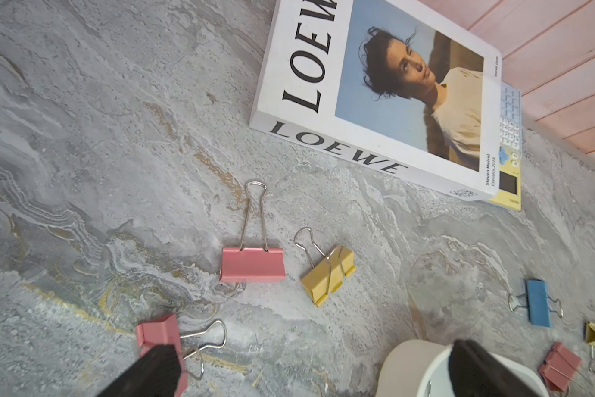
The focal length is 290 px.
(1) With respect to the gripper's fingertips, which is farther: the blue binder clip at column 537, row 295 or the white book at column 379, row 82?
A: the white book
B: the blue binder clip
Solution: B
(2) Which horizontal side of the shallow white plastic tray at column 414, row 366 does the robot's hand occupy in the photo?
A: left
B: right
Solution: A
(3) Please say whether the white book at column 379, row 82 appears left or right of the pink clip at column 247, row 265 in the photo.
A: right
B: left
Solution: A
